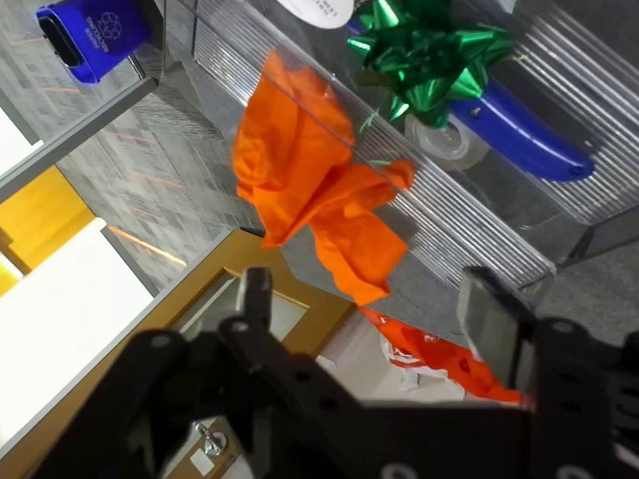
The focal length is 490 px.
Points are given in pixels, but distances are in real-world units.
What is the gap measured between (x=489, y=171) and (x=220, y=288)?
2.797m

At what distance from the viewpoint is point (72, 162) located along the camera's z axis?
4007mm

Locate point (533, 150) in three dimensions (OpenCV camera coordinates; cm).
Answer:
(9.8, -4.1, 23.5)

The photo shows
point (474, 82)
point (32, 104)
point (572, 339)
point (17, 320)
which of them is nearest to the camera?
point (572, 339)

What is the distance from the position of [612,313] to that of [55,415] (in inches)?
115.21

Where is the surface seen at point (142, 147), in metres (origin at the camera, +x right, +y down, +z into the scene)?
(-1.052, -0.548, 2.822)

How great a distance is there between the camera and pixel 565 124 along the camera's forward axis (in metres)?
0.244

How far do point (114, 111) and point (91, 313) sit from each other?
2792mm

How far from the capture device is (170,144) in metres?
2.545

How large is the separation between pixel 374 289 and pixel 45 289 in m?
4.767

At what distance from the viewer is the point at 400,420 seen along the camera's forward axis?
0.302 ft

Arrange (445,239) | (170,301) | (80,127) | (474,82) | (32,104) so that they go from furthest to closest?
(32,104) → (170,301) → (80,127) → (445,239) → (474,82)

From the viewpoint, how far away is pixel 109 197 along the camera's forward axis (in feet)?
13.162

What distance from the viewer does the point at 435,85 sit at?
0.234 metres

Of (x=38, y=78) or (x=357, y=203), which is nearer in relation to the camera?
(x=357, y=203)

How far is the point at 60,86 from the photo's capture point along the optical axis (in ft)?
10.195

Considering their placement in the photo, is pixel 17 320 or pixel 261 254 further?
pixel 17 320

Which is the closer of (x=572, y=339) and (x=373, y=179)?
(x=572, y=339)

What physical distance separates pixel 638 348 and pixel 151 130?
2705 mm

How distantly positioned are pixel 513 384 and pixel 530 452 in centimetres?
6.4

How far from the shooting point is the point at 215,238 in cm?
313.6

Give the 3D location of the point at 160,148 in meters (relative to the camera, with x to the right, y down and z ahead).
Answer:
(-0.884, -0.507, 2.658)

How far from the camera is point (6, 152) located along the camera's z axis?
12.491ft
